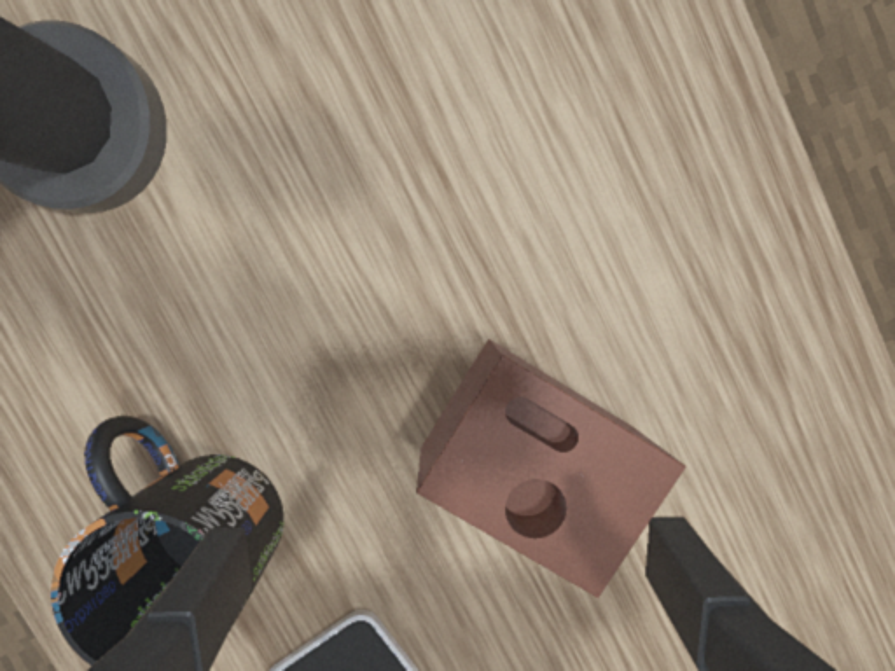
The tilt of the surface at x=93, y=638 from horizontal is 90°.
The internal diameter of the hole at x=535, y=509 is 2.8 centimeters.
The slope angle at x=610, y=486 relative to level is 0°.
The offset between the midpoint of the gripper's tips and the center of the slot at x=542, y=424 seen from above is 4.3 centimeters.
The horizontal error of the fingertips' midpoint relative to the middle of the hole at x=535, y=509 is 5.6 centimeters.
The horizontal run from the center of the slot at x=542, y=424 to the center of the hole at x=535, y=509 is 3.8 centimeters.
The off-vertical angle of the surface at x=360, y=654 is 90°.
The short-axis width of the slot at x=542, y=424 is 1.3 centimeters.
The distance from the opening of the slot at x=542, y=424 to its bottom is 1.5 centimeters.
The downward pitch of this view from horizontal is 84°.
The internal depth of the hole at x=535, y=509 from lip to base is 2.3 centimeters.
